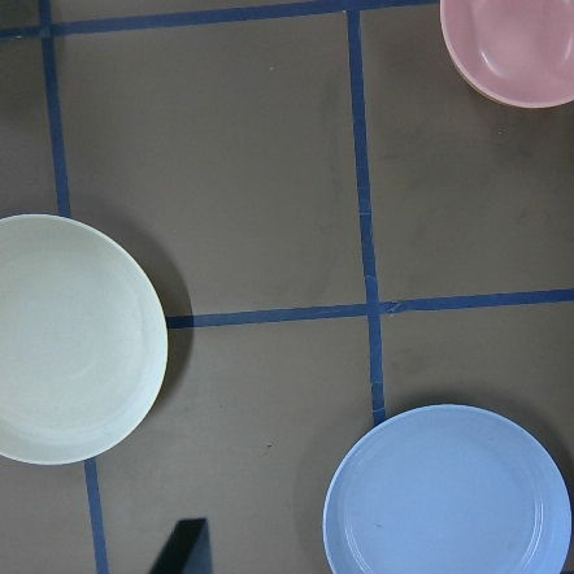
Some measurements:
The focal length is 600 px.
Input: Determine if the end effector, advanced 15 cm along its pointing direction, would still be short of the blue plate at x=448, y=513.
Output: Yes.
Input: Determine if the end effector, advanced 50 cm along its pointing direction, would still be short of the pink plate at x=529, y=52.
Output: No.
Input: Is the target, the blue plate at x=448, y=513, left or right of where the fingers are?
Output: Right.
Input: Q: in the gripper frame, how should the end effector translate to align with the pink plate at x=529, y=52? Use centimetres.
Output: 13.0 cm right; 23.1 cm up.
